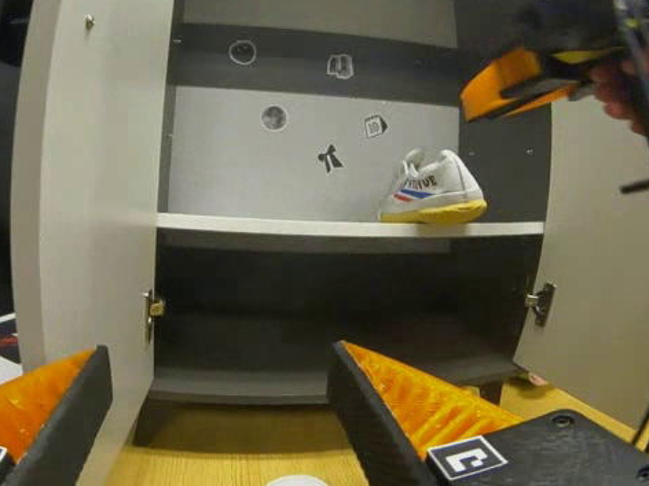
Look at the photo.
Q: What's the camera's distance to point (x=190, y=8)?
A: It's about 56.7 cm away.
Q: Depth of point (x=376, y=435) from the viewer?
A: 11.3 cm or so.
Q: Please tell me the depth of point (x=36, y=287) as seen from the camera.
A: I'd say 15.5 cm.
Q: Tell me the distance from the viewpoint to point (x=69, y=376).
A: The camera is 12.7 cm from point (x=69, y=376).
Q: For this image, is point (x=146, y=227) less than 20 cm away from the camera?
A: no
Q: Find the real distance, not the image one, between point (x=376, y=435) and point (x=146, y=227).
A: It's about 30.5 cm.
